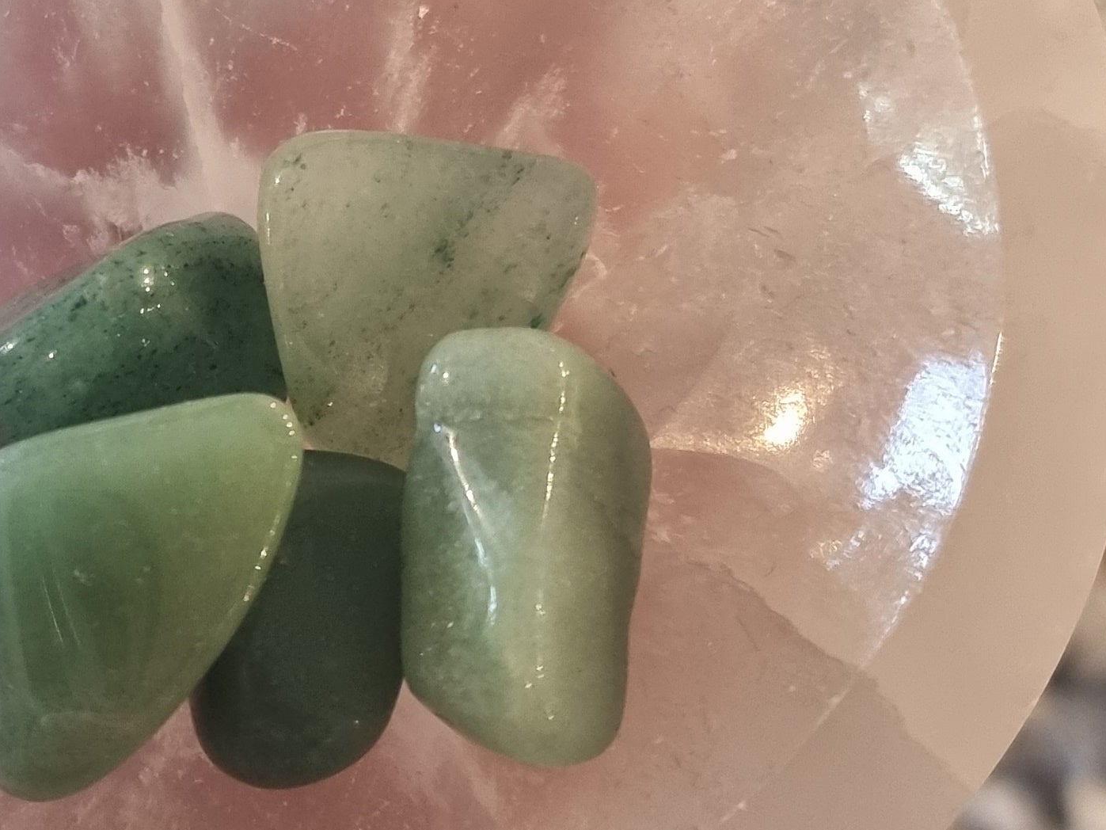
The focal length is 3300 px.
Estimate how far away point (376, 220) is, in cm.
19.8
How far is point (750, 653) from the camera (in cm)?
20.5
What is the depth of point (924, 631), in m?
0.204
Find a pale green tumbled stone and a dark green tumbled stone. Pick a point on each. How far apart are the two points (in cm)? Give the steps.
Pale green tumbled stone: pixel (523, 546), depth ≈ 18.6 cm
Dark green tumbled stone: pixel (118, 336), depth ≈ 19.6 cm
Offset across the image ≈ 2.6 cm
Depth offset = 19.6 − 18.6 = 1.0 cm
Distance = √(offset across the image² + depth offset²) = √(2.6² + 1.0²) = 2.8 cm
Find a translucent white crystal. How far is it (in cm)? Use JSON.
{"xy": [115, 36], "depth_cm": 21.7}
